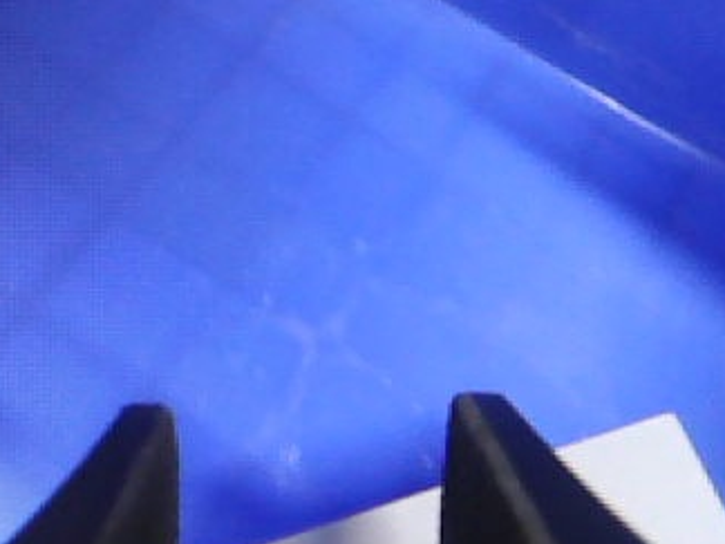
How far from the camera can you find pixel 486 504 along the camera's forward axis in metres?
0.10

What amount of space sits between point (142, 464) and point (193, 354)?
16.7 centimetres

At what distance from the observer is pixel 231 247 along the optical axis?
0.925 ft

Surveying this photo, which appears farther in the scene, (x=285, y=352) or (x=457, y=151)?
(x=457, y=151)

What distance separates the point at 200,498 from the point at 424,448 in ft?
0.18

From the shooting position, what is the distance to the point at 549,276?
0.30 metres

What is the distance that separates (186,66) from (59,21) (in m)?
0.04

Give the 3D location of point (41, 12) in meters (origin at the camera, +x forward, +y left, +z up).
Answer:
(0.303, 0.090, 0.073)

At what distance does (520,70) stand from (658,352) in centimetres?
9.4

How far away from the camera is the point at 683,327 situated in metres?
0.30

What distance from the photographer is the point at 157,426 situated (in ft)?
0.36

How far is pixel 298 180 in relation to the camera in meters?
0.30

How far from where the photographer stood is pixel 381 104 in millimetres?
317

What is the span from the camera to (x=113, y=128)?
0.29 m

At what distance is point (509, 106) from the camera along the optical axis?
32.6 centimetres

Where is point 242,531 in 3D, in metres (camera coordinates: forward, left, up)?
(0.249, 0.026, -0.057)

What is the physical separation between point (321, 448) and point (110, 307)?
0.200 ft

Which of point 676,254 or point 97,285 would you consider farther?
point 676,254

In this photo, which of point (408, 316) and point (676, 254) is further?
point (676, 254)

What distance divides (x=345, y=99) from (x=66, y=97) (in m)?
0.08

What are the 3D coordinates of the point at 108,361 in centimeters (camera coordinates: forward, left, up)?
(26.0, 6.0, -2.1)
